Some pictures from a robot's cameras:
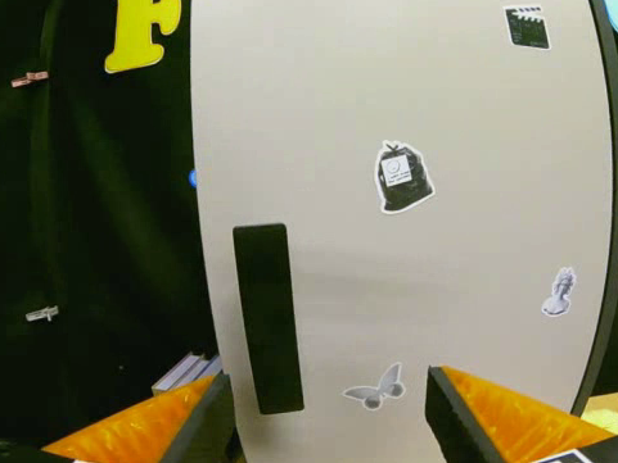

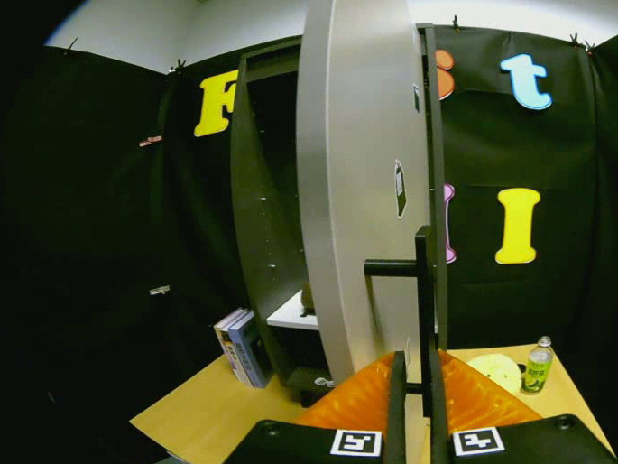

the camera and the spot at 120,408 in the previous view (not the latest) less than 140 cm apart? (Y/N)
Y
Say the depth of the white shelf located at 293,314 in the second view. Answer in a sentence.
The distance between the lens and the white shelf located at 293,314 in the second view is 58.7 cm.
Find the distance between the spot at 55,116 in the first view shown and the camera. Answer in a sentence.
The depth of the spot at 55,116 in the first view shown is 84.4 cm.
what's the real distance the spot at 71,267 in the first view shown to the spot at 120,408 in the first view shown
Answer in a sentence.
The real-world distance between the spot at 71,267 in the first view shown and the spot at 120,408 in the first view shown is approximately 45.1 cm.
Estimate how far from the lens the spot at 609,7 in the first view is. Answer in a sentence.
Looking through the camera, the spot at 609,7 in the first view is about 60.8 cm away.
